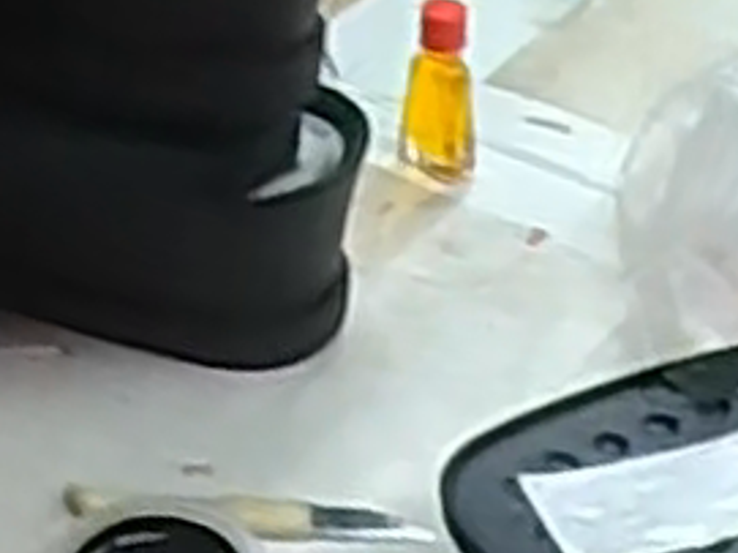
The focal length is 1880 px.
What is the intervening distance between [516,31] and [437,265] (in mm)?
128

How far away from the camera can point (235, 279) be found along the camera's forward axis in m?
0.467

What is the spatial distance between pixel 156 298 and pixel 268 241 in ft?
0.101

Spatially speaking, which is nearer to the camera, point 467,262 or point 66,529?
point 66,529

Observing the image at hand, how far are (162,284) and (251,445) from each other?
4.4 centimetres

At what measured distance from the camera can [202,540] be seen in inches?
16.53

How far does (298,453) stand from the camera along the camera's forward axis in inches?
17.97

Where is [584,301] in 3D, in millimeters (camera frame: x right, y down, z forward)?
(58, 7, 504)

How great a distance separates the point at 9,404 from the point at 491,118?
0.612 ft

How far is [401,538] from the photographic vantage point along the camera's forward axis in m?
0.435

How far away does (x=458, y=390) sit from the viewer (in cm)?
47.7

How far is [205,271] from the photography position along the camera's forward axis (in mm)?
463

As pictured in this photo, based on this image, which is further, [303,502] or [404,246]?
[404,246]

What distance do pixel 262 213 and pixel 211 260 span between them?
1.7cm

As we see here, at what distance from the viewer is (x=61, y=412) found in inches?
18.23

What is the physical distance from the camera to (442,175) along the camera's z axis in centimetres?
54.7

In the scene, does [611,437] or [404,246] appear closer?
[611,437]

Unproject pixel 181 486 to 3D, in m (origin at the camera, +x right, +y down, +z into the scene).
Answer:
(-0.044, 0.049, 0.446)

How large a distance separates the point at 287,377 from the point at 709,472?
0.396ft

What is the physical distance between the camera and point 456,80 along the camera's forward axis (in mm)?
537

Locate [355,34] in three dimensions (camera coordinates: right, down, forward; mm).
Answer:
(-4, -78, 610)
